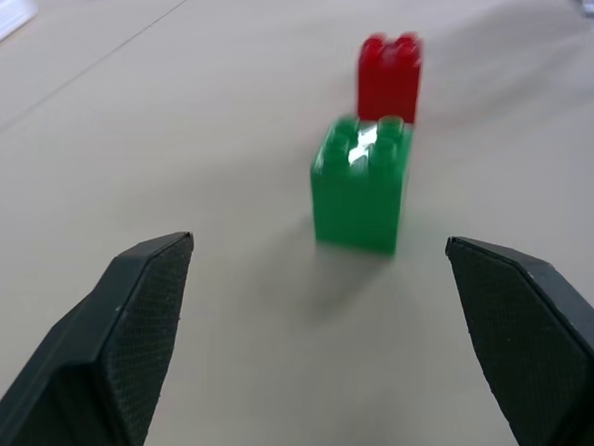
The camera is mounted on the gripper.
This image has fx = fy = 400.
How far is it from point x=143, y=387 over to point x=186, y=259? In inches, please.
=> Around 1.3 inches
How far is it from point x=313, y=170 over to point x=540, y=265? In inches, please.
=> Around 3.3 inches
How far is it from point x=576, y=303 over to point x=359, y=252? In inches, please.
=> Around 3.5 inches
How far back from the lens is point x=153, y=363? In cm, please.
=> Around 7.4 centimeters
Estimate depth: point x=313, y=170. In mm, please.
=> Around 143 millimeters
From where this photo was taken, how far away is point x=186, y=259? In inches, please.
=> Around 3.8 inches
